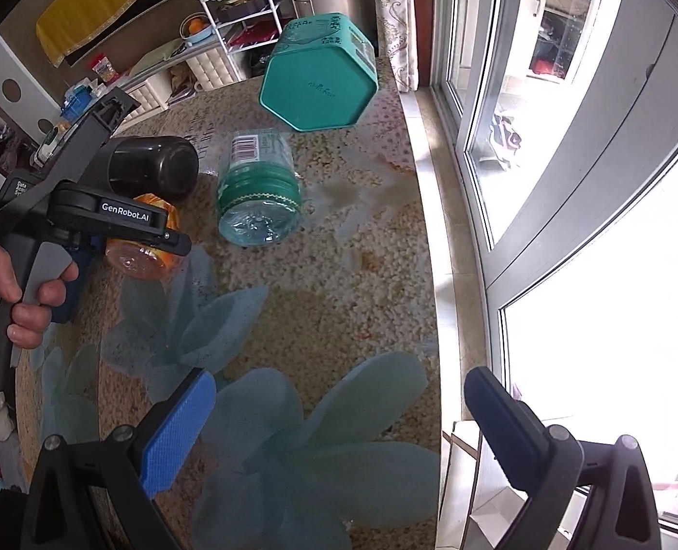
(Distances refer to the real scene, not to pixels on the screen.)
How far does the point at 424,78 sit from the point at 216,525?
171.9cm

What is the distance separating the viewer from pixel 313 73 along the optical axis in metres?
0.206

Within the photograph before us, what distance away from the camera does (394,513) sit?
154mm

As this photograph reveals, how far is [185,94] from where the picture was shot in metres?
1.471

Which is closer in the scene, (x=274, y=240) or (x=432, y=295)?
(x=432, y=295)

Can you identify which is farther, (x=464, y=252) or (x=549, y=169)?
(x=464, y=252)

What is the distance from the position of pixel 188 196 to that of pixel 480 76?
87.2 cm

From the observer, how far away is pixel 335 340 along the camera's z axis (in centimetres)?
20.3

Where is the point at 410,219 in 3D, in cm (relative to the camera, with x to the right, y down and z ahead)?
(5.6, -4.4, 22.5)

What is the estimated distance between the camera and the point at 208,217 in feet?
0.845

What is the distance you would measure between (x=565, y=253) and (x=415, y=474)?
0.485m

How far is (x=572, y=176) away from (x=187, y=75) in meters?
2.138

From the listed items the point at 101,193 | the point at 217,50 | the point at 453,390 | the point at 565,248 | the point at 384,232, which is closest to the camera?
the point at 101,193

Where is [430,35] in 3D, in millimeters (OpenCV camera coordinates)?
(417, -1117, 991)

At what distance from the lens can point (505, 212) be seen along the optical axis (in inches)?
37.31

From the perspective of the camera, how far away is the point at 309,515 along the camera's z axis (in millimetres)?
160

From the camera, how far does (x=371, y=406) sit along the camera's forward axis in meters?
0.184

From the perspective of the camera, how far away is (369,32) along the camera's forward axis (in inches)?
43.66

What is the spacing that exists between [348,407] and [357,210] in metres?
0.149

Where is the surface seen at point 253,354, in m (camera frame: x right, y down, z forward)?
(-0.063, 0.058, 0.208)

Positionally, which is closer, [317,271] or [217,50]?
[317,271]

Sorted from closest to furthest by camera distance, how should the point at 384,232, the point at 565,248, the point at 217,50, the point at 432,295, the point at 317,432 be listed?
the point at 317,432
the point at 432,295
the point at 384,232
the point at 565,248
the point at 217,50

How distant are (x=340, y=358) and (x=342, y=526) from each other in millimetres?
129
